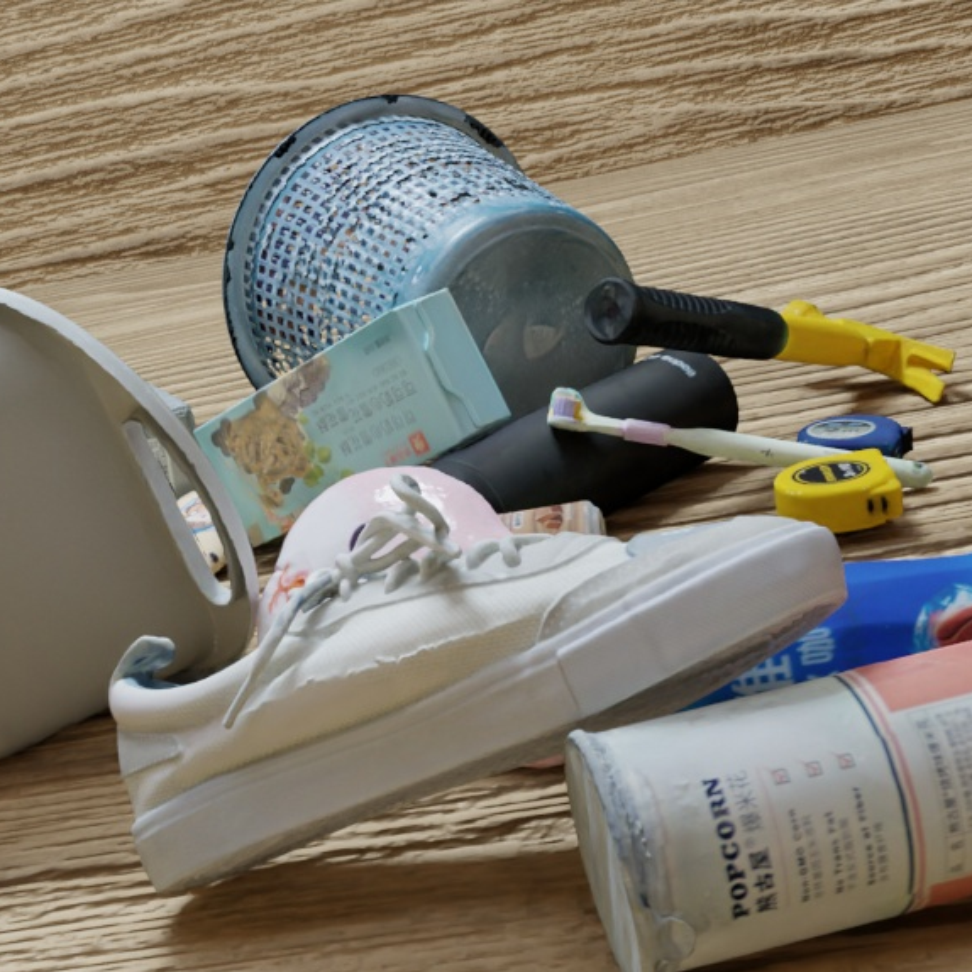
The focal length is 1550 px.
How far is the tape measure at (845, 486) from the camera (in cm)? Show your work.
Edge pixels: (774, 502), (902, 486)
Physical size across the line of sight ≈ 6.0 cm
Size in the image = √((902 − 774)² + (502 − 486)²) = 129 px
Depth = focal length × physical size ÷ size in the image = 1550 × 6.0 ÷ 129 = 72.1 cm
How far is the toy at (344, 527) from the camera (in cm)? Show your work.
Edge pixels: (257, 610), (596, 508)
Physical size across the line of sight ≈ 13.6 cm
Size in the image = √((596 − 257)² + (610 − 508)²) = 354 px
Depth = focal length × physical size ÷ size in the image = 1550 × 13.6 ÷ 354 = 59.5 cm
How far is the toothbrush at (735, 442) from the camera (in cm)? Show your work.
Edge pixels: (548, 405), (930, 483)
Physical size across the line of sight ≈ 19.1 cm
Size in the image = √((930 − 548)² + (483 − 405)²) = 390 px
Depth = focal length × physical size ÷ size in the image = 1550 × 19.1 ÷ 390 = 75.9 cm
